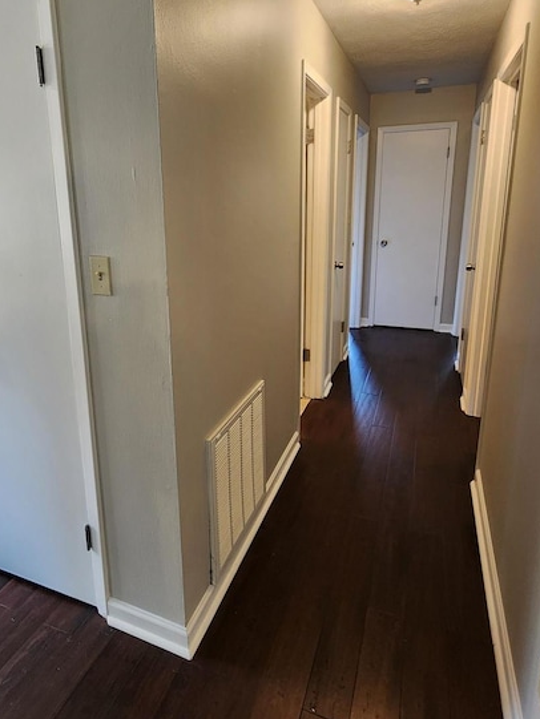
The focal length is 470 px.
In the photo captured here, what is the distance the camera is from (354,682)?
62.9 inches

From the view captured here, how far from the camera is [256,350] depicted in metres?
2.00

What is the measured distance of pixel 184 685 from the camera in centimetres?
153

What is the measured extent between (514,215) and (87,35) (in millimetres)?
1792

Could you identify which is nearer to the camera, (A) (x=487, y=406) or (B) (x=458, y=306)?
(A) (x=487, y=406)

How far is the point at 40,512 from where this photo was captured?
1.68 metres

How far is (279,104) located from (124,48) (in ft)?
3.60

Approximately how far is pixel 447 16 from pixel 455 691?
314 centimetres

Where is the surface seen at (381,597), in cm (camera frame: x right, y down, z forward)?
(39, 85, 191)

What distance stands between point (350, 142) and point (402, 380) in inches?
75.9

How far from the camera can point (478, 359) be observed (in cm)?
318

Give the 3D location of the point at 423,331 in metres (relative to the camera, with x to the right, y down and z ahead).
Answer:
(1.56, -0.33, 5.13)

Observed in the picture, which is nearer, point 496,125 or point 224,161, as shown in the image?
point 224,161

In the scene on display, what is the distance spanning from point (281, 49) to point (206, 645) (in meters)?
2.31

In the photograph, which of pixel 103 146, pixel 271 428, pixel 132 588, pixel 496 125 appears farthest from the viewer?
pixel 496 125

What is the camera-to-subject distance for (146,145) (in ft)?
3.60

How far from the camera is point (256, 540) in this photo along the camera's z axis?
7.08ft

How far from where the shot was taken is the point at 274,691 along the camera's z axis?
5.08ft

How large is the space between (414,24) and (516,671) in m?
3.11

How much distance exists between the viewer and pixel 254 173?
1766 millimetres

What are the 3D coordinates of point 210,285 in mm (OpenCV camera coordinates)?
(-196, -246, 1485)

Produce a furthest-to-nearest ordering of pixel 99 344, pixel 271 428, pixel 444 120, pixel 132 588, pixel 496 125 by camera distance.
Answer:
pixel 444 120, pixel 496 125, pixel 271 428, pixel 132 588, pixel 99 344

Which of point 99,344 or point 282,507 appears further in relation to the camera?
point 282,507
